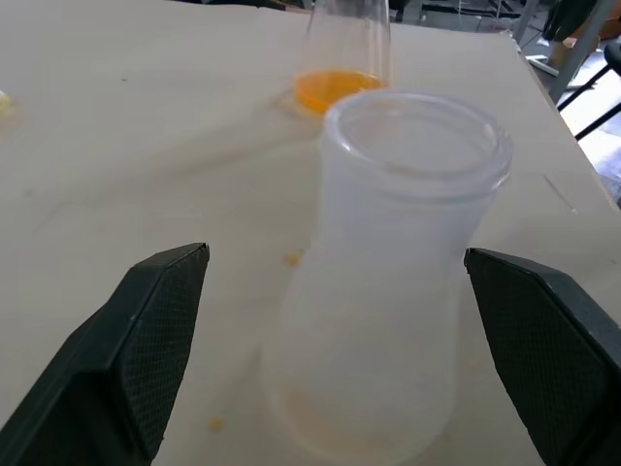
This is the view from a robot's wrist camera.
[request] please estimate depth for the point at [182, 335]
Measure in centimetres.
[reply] 8.0 centimetres.
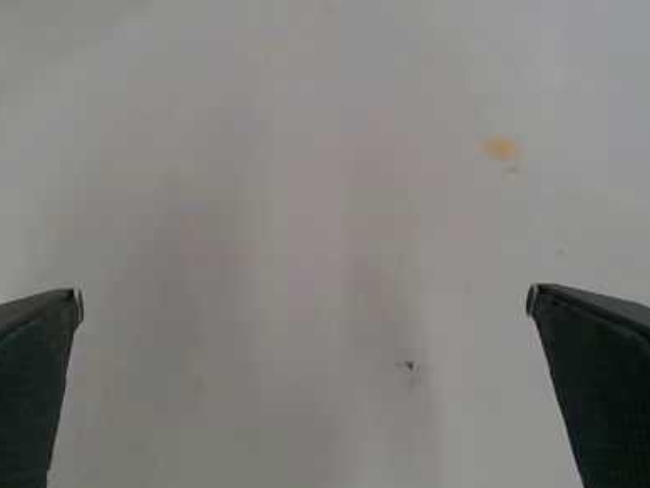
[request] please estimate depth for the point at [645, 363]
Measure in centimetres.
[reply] 7.5 centimetres.
